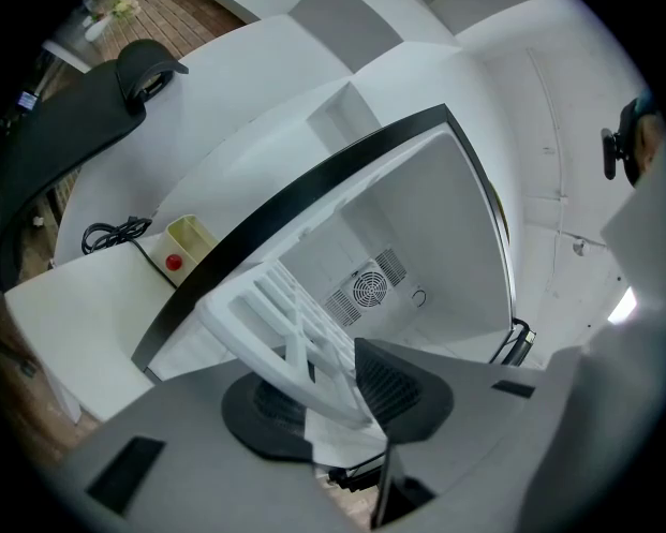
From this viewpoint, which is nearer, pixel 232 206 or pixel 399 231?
pixel 399 231

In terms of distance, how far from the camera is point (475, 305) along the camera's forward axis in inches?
9.95

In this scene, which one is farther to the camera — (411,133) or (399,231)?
(399,231)

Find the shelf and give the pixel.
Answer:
(279, 312)

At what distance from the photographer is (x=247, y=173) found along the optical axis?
1.462 ft

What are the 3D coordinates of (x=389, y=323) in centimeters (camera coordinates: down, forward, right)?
(13.9, 37.1, 13.8)

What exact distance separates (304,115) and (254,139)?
208mm

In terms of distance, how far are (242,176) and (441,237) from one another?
57.1 centimetres

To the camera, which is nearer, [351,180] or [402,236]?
[351,180]

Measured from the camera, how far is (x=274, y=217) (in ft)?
0.322

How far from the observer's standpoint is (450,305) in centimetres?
32.7

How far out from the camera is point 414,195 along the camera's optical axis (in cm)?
22.1

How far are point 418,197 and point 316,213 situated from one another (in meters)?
0.192

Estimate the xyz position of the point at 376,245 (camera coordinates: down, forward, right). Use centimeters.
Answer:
(-4.5, 33.0, 9.2)

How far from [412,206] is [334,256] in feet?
0.557

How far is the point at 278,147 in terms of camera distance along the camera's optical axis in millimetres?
458

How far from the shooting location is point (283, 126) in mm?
426

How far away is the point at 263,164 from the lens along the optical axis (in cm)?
45.7
